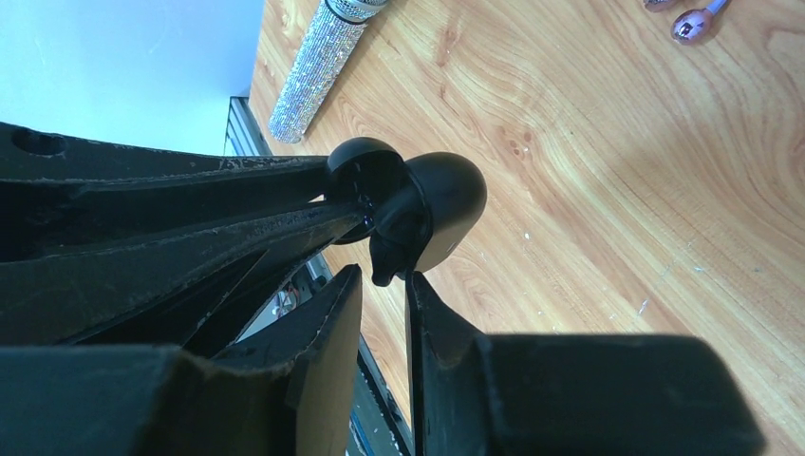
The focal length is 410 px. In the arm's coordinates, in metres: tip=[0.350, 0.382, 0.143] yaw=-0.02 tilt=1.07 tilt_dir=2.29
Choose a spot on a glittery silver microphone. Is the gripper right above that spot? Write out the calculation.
Glittery silver microphone: pixel (336, 28)
Going straight down, the gripper lands at: (382, 274)
Error right in the picture ≈ -0.181 m
Error up in the picture ≈ 0.143 m
Picture right, in the arm's axes = (cos(yaw), sin(yaw)) = (cos(-0.02), sin(-0.02)) = (1.000, -0.020)
Picture up, in the arm's axes = (-sin(yaw), cos(yaw)) = (0.020, 1.000)
Move = error right × picture right + error up × picture up = -0.181 × (1.000, -0.020) + 0.143 × (0.020, 1.000) = (-0.178, 0.147) m
Target = tip + move = (0.350, 0.382) + (-0.178, 0.147) = (0.172, 0.529) m
Length of the move = √((-0.178)² + 0.147²) = 0.231 m
Lined up (within 0.02 m)? 0.231 ≥ 0.02, so no
